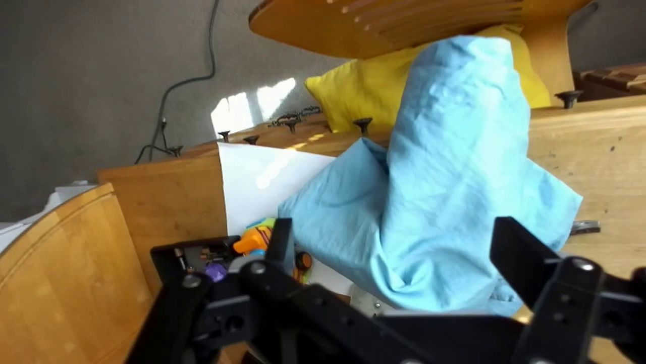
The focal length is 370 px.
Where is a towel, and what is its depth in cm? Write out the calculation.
Location: (395, 210)
Edge pixels: (368, 290), (529, 115)
Size in pixels = √((529 − 368)² + (290 − 115)²) = 238 px
Actual size ≈ 21.0 cm
Distance = focal length × actual size ÷ size in pixels = 370 × 21.0 ÷ 238 = 32.6 cm
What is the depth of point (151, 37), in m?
1.458
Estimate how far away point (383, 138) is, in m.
0.493
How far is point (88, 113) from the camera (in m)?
1.728
